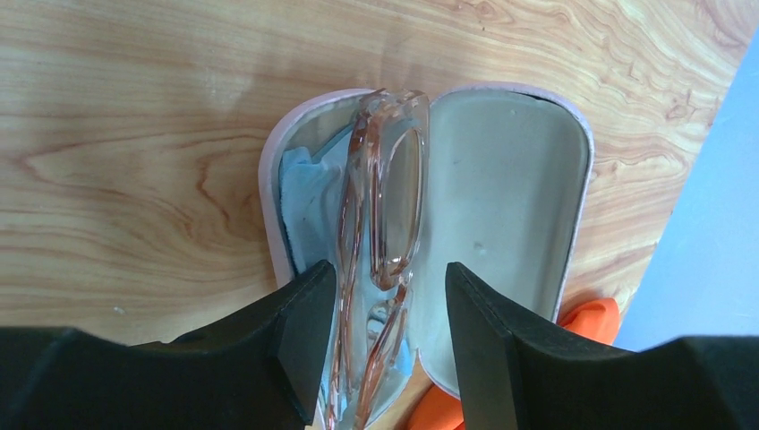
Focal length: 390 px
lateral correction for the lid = Right
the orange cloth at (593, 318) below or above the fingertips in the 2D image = Below
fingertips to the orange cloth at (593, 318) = 31 centimetres
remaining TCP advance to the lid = 3 centimetres
